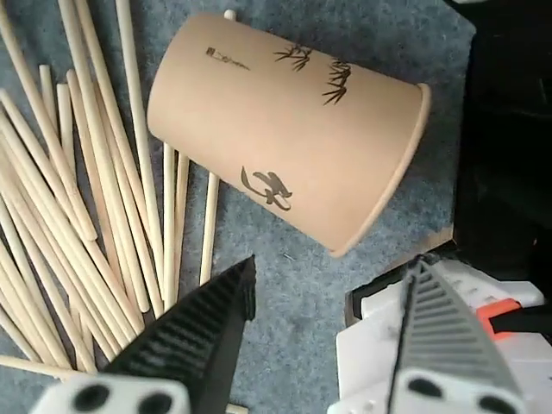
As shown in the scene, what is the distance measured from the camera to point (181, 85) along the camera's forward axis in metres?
0.135

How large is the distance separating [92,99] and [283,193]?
0.372 feet

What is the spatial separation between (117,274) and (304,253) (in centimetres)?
10.7

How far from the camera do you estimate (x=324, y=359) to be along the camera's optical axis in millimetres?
239

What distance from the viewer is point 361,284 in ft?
0.715

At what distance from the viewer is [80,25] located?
174mm

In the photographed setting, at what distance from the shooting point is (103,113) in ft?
0.624

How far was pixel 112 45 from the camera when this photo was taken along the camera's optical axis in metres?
0.183

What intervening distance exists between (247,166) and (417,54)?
99mm

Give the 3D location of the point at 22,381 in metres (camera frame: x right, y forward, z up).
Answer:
(-0.172, 0.274, -0.126)

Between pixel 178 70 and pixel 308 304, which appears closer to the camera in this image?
pixel 178 70

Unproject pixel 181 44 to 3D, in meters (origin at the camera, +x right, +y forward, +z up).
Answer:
(-0.030, 0.135, 0.054)

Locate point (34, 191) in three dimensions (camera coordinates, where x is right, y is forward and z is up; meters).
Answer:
(-0.125, 0.211, 0.005)

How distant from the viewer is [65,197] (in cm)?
21.2

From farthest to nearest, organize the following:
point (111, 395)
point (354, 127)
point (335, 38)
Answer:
point (335, 38), point (354, 127), point (111, 395)

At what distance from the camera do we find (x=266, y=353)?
0.792 feet

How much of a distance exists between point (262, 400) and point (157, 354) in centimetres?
19.3

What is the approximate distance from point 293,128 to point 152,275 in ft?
0.465

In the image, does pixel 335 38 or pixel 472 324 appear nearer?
pixel 472 324

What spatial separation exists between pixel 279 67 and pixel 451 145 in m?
0.104

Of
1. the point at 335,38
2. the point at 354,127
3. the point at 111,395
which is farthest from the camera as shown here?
the point at 335,38

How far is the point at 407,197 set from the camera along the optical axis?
0.198m

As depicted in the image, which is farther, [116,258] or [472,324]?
[116,258]
